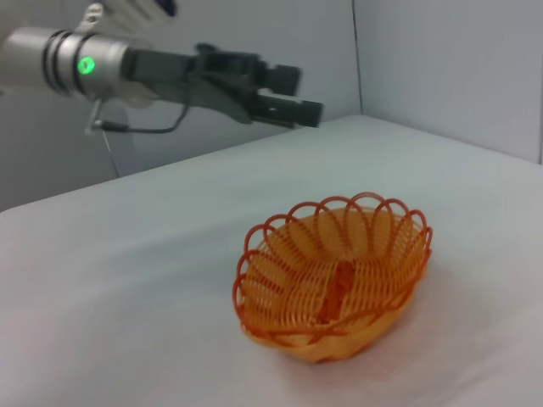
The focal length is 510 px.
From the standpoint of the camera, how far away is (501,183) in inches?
21.76

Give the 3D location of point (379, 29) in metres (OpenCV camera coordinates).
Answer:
(0.160, -0.275, 0.809)

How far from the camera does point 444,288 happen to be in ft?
1.30

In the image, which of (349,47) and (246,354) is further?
(349,47)

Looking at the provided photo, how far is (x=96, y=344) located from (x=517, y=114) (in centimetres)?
50.3

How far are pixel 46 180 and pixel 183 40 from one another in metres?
0.42

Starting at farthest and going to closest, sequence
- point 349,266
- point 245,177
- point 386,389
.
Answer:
point 245,177
point 349,266
point 386,389

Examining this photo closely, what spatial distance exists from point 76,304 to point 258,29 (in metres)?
0.55

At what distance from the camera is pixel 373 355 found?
0.34 meters

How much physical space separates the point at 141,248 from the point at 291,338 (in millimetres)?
294

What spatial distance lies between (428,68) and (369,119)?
0.18 m

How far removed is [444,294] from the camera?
0.39 metres

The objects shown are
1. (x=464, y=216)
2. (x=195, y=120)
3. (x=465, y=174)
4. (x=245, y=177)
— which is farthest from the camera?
(x=195, y=120)

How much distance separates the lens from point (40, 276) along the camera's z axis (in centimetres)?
53.3

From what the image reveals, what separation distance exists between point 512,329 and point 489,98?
0.37 m

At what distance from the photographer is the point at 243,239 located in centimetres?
53.4

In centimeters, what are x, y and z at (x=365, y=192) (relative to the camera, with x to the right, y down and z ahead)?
(9.4, -1.3, 54.9)

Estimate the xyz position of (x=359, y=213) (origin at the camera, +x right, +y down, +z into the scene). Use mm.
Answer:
(70, 7, 438)

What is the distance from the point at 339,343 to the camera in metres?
0.31

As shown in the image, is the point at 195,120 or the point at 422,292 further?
the point at 195,120

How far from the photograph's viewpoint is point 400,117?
824mm

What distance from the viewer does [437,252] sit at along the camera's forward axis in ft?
1.47

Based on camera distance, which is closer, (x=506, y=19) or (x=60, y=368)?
(x=60, y=368)
